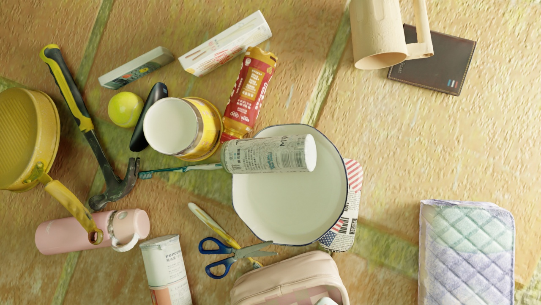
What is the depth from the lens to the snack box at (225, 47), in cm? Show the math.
Edges: (183, 69), (266, 21)
True size across the line of sight ≈ 16.5 cm
Apparent size = √((266 − 183)² + (69 − 21)²) = 96 px
Focal length ≈ 390 px
Distance from the camera = focal length × true size / apparent size = 390 × 16.5 / 96 = 67.0 cm
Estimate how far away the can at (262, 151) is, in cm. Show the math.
Edges: (220, 158), (316, 152)
True size across the line of sight ≈ 15.2 cm
Apparent size = √((316 − 220)² + (158 − 152)²) = 96 px
Distance from the camera = focal length × true size / apparent size = 390 × 15.2 / 96 = 61.8 cm
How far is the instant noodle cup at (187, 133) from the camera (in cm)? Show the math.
Edges: (142, 128), (223, 128)
True size across the line of sight ≈ 13.8 cm
Apparent size = 223 − 142 = 81 px
Distance from the camera = focal length × true size / apparent size = 390 × 13.8 / 81 = 66.4 cm
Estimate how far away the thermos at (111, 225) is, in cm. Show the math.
Edges: (34, 237), (150, 229)
True size across the line of sight ≈ 21.3 cm
Apparent size = √((150 − 34)² + (237 − 229)²) = 116 px
Distance from the camera = focal length × true size / apparent size = 390 × 21.3 / 116 = 71.6 cm
